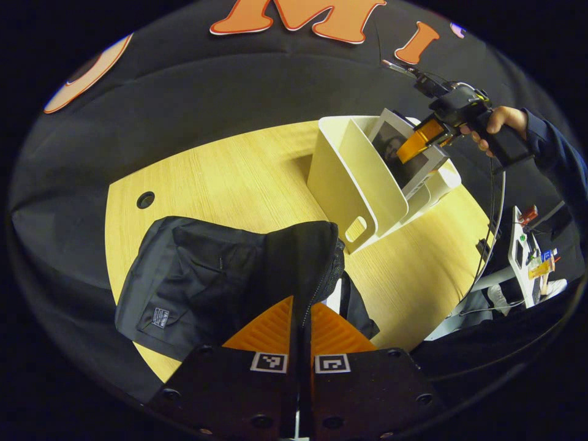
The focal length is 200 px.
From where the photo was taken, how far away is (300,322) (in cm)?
10.0

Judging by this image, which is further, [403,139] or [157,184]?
[157,184]

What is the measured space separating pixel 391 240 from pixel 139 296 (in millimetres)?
581

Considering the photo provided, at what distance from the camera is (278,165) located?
20.52 inches

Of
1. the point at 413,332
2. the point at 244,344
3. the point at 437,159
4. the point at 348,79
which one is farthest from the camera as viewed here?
the point at 348,79

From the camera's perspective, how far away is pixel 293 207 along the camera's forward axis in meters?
0.462

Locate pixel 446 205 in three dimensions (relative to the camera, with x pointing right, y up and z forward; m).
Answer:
(0.517, 0.061, 0.519)

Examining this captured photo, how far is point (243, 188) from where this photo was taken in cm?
47.6

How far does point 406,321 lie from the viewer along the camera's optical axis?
0.348m

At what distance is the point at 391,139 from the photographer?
32.3cm

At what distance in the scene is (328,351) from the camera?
7.2 cm

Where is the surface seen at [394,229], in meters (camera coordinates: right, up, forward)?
(0.255, -0.025, 0.454)

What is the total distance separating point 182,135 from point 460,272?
0.926 metres

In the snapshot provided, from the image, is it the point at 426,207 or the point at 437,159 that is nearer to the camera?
the point at 437,159

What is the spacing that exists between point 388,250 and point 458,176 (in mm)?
331

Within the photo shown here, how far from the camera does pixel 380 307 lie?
0.363 meters

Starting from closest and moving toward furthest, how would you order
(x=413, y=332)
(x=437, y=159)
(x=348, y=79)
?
(x=437, y=159), (x=413, y=332), (x=348, y=79)

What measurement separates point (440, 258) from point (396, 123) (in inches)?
16.39

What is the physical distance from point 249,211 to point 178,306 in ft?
0.928

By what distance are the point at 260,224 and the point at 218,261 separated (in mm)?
140

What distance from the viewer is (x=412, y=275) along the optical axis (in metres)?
0.402

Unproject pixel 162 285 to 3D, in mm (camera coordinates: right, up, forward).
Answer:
(-249, -138, 290)

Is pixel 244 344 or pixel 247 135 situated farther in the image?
pixel 247 135
